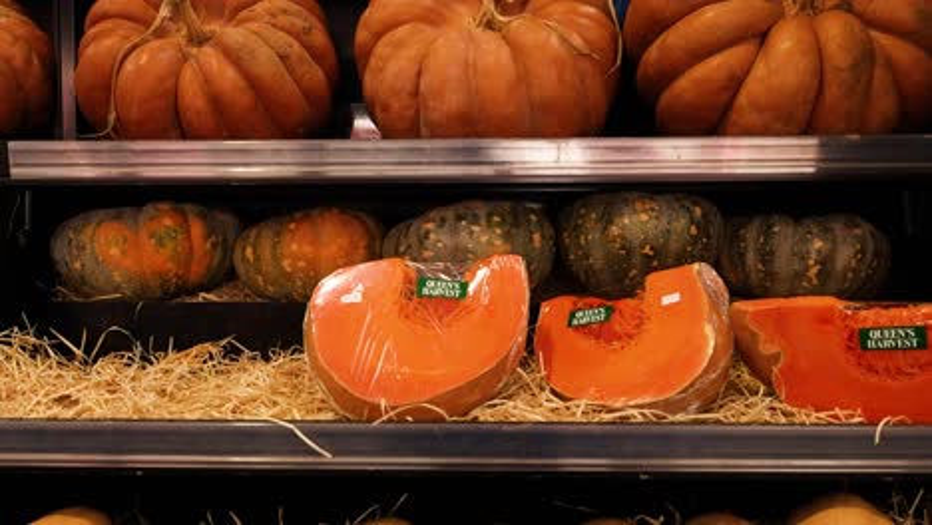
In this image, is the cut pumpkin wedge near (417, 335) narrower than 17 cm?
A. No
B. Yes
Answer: A
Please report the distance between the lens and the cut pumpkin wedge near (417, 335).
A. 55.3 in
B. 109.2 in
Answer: A
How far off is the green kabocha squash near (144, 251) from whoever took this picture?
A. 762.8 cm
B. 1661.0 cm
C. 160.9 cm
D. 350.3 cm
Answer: C
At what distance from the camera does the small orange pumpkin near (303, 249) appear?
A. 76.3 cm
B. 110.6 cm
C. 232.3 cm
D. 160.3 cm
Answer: D
